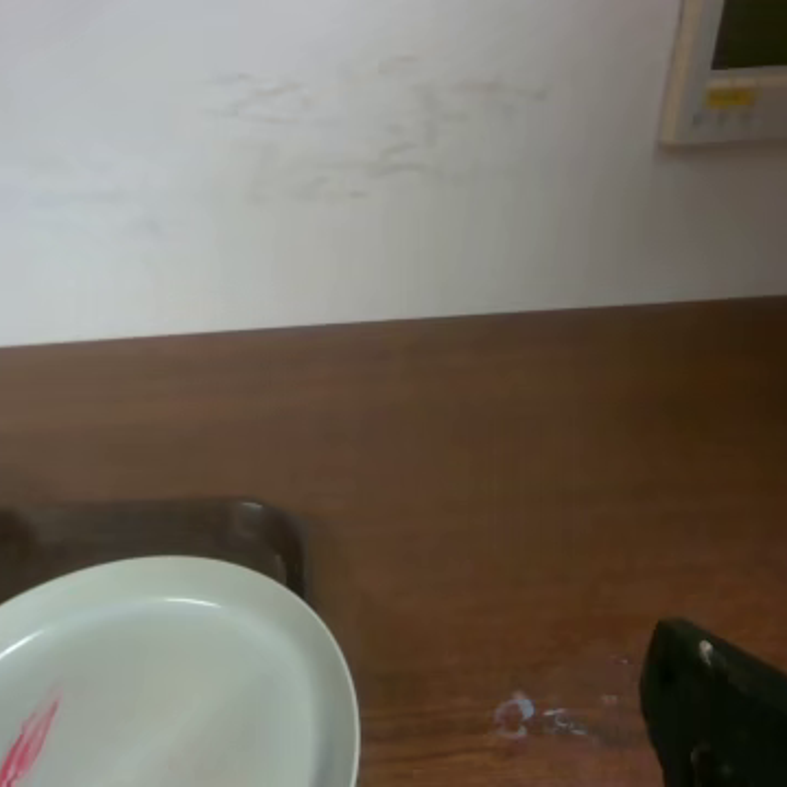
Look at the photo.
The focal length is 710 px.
Quick one: down or up in the image to get the gripper clear of the plate at (165, 678)?
Up.
If the camera-carrying gripper advances 10 centimetres, do the fingertips stop short of the point even with the tray at (18, 545)? (yes/no)
Yes.
Across the image, toward the tray at (18, 545), which way does the plate at (165, 678) need to go? Left or right?
Left.
Tell me whether the tray at (18, 545) needs to go down or up in the image to reach the plate at (165, 678).
Down.
